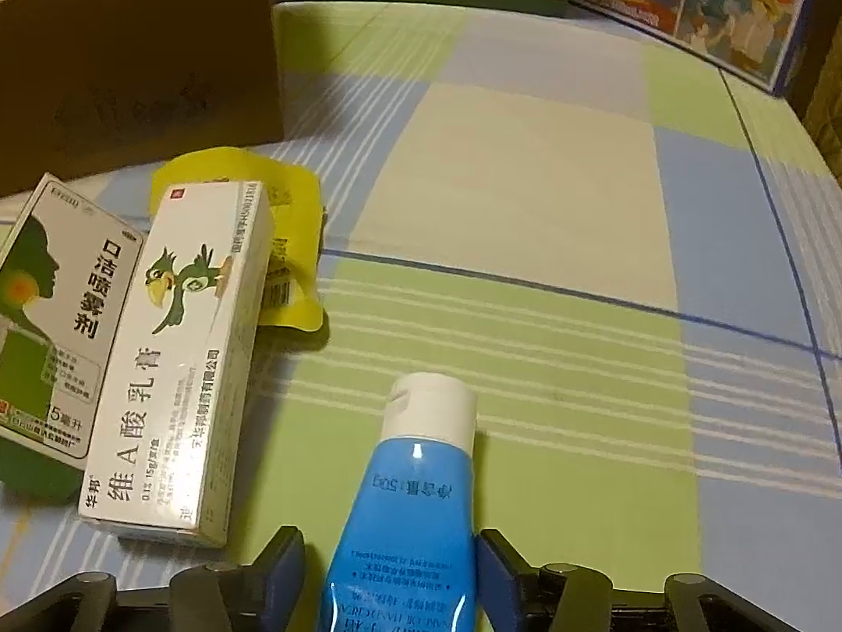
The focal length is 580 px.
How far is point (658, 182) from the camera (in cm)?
28.0
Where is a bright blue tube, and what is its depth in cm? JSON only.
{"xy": [395, 629], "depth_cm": 12.2}
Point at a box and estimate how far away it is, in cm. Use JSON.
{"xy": [161, 460], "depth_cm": 15.3}
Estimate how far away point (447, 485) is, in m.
0.140
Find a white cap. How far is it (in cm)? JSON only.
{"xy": [434, 407], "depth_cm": 15.0}
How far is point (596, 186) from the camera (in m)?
0.274
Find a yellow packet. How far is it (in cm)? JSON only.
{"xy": [291, 301], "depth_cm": 21.3}
